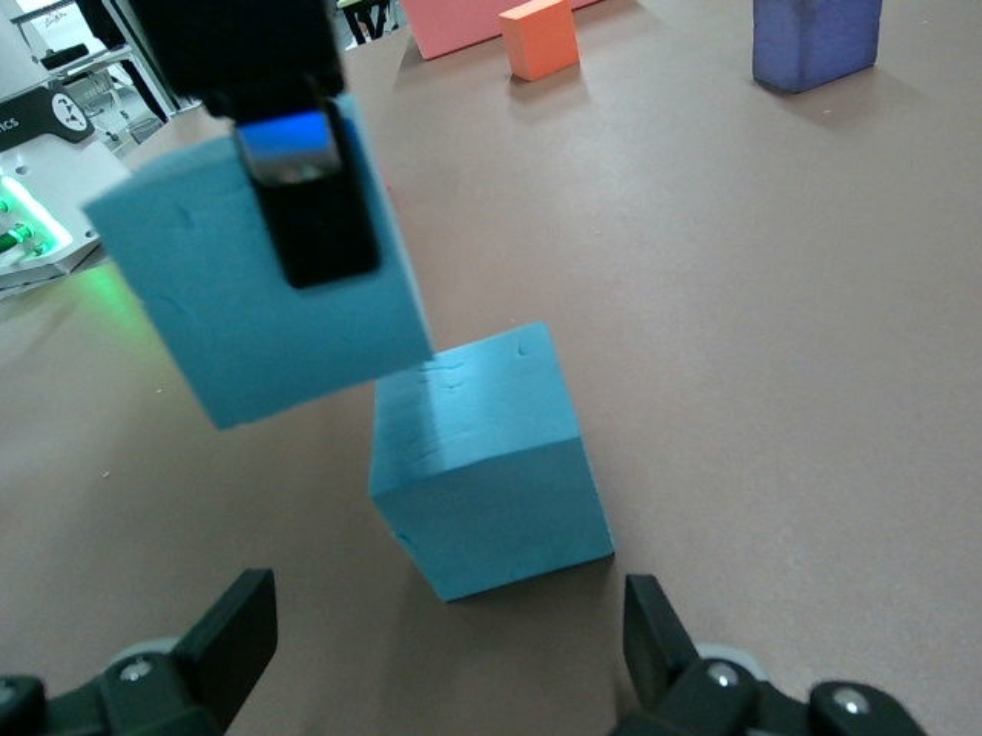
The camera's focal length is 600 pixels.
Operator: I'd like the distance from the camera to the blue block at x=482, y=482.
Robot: It's 17.0 centimeters away.
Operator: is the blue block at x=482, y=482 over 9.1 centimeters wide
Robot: no
